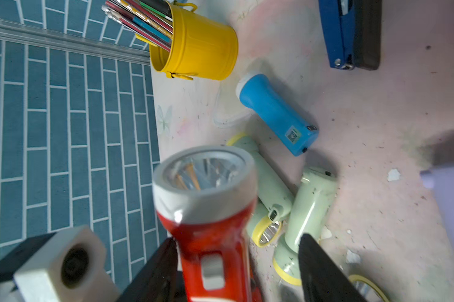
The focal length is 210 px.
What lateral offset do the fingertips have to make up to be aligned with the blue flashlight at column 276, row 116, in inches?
Looks like 2 inches right.

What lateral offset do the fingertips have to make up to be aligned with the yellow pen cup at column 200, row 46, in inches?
Looks like 2 inches left.

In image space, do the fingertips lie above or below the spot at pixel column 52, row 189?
In the camera image, the fingertips are below the spot at pixel column 52, row 189.

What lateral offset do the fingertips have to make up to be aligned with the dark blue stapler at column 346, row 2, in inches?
Looks like 4 inches right.

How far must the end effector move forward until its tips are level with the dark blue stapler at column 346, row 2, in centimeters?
16 centimeters.

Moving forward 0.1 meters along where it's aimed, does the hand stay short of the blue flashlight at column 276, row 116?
yep

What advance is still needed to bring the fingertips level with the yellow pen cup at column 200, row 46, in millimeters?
About 264 millimeters along the axis.

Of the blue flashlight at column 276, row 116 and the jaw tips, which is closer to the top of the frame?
The blue flashlight at column 276, row 116 is closer to the top edge than the jaw tips.

